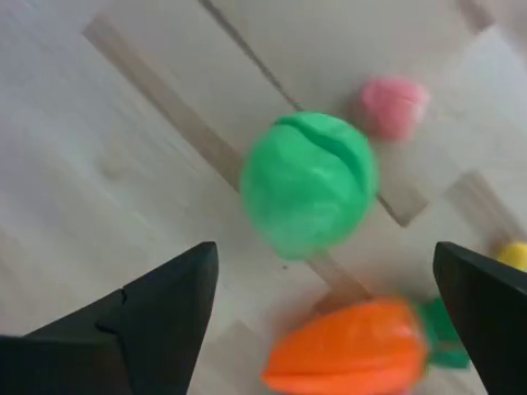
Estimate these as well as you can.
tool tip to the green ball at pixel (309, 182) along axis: 1.2 cm
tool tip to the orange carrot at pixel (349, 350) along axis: 1.5 cm
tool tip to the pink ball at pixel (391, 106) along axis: 4.2 cm
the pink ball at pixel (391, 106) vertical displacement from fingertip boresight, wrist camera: up 4.1 cm
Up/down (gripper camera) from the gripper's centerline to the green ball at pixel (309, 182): up
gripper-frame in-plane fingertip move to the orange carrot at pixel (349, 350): right 0.7 cm, then down 5.0 cm
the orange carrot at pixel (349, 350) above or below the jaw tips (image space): below
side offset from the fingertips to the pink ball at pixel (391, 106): right 2.2 cm
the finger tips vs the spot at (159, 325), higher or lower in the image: higher
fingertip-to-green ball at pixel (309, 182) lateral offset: left 0.9 cm
